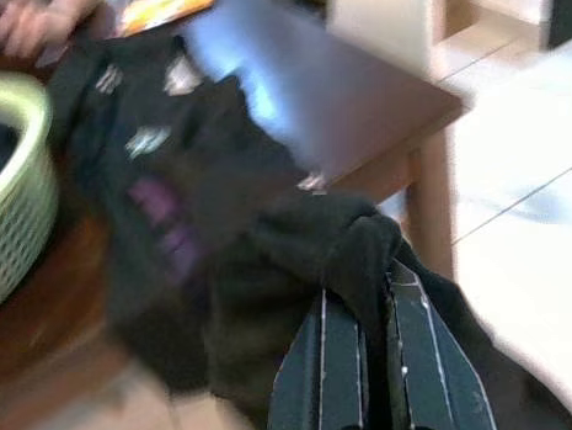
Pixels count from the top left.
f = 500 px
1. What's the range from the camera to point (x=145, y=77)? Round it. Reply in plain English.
The distance from the camera to point (x=145, y=77) is 57 cm.
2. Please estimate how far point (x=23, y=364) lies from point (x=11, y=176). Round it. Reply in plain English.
The actual distance between point (x=23, y=364) and point (x=11, y=176) is close to 13 cm.
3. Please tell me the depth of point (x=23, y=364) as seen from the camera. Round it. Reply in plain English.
In this image, the depth of point (x=23, y=364) is roughly 37 cm.
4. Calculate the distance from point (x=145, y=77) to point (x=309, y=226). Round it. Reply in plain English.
A string stretched from point (x=145, y=77) to point (x=309, y=226) would measure 51 cm.
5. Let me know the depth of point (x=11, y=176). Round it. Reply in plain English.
The camera sees point (x=11, y=176) at a depth of 38 cm.
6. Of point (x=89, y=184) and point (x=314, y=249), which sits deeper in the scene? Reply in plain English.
Given point (x=89, y=184) and point (x=314, y=249), the farther one from the lens is point (x=89, y=184).
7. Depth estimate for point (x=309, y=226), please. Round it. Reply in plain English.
The depth of point (x=309, y=226) is 10 cm.
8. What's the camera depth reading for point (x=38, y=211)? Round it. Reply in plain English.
Point (x=38, y=211) sits 42 cm from the camera.
